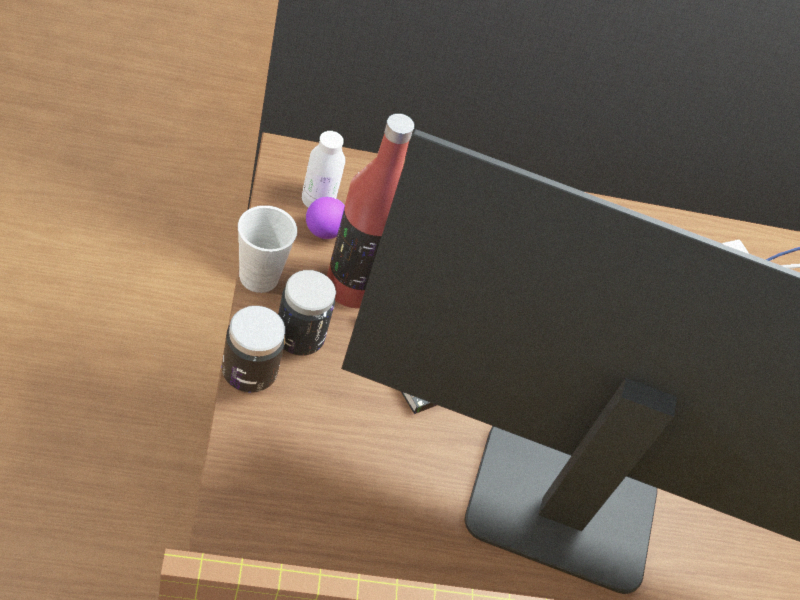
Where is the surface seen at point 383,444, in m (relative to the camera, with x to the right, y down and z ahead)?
(-0.020, 0.174, 1.317)

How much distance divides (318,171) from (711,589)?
2.359 ft

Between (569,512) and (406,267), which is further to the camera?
(569,512)

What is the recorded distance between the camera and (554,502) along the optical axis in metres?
1.262

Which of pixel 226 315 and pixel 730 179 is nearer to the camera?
pixel 730 179

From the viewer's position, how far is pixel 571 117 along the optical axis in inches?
71.53

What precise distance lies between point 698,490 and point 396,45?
861 millimetres

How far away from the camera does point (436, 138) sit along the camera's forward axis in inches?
37.08

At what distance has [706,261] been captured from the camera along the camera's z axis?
37.39 inches

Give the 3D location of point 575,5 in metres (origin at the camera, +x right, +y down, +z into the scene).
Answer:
(0.263, -0.441, 1.638)

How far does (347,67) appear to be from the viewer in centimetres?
175.5

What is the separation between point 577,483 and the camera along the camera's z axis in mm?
1218

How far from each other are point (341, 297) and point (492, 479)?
0.307 metres

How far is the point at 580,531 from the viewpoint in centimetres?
129.1

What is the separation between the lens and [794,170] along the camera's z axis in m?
1.889

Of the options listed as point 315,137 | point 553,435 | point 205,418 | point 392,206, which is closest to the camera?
point 392,206

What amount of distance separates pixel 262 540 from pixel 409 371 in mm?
250

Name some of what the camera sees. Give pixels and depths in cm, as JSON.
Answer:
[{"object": "cup", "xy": [265, 235], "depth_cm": 140.2}, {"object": "jar", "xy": [306, 311], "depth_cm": 129.1}]
